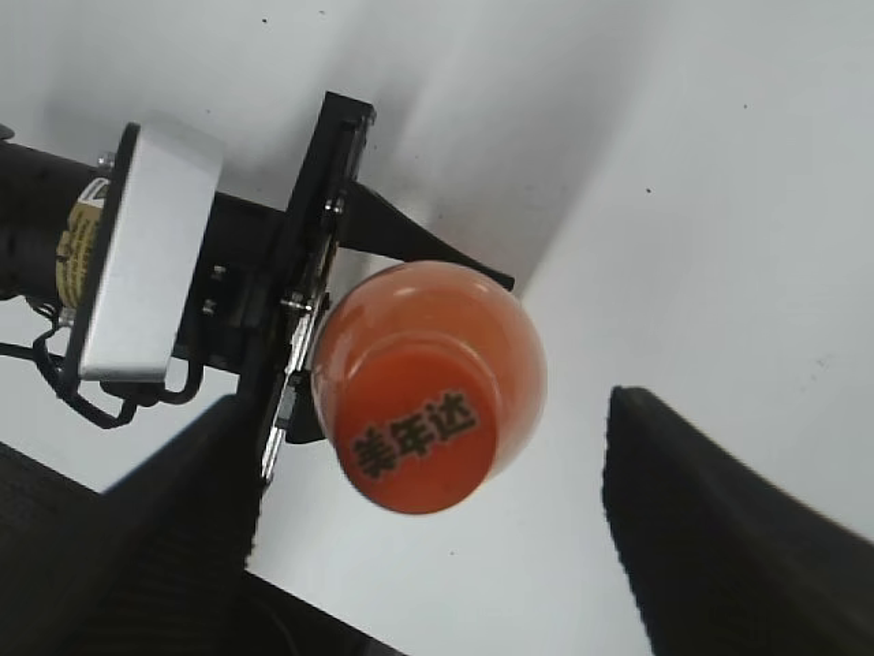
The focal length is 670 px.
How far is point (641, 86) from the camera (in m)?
0.329
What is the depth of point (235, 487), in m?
0.107
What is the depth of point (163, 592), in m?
0.083
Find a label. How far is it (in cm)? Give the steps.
Position in the image: (77, 239)
Endpoints: (62, 301), (91, 180)
Size in the image = √((91 - 62)² + (301 - 180)²) = 124 px
Physical size ≈ 4.6 cm
Depth = focal length · physical size / size in the image = 670 · 4.6 / 124 = 24.9 cm
